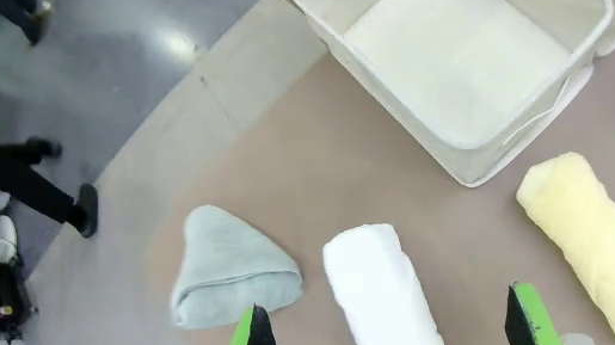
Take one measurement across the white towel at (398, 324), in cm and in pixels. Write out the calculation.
Physical span ≈ 8.1 cm
Edge pixels: (355, 343), (429, 312)
Span in pixels = sqrt((429 - 355)^2 + (343 - 312)^2) = 80 px
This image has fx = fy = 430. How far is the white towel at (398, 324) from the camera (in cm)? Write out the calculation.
Distance from the camera = focal length * physical span / span in pixels = 430 * 8.1 / 80 = 43.5 cm
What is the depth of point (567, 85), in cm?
41.7
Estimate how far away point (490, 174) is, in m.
0.46
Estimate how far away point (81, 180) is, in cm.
198.1
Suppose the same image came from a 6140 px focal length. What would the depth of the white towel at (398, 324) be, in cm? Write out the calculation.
Distance from the camera = focal length * physical span / span in pixels = 6140 * 8.1 / 80 = 621.7 cm
